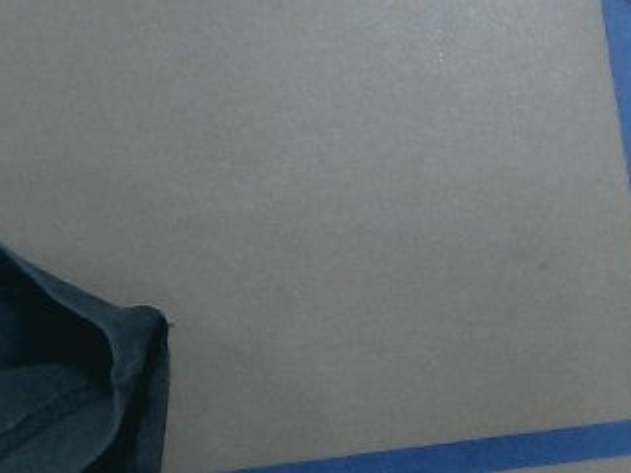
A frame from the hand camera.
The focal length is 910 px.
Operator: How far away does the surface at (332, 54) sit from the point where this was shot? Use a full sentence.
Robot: The surface at (332, 54) sits 28.0 cm from the camera.
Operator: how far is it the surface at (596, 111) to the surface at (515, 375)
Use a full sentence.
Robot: In the real scene, the surface at (596, 111) and the surface at (515, 375) are separated by 8.2 cm, point to point.
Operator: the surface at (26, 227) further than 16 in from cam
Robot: no
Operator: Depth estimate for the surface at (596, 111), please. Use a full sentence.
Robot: The surface at (596, 111) appears at a camera distance of 27.0 cm.
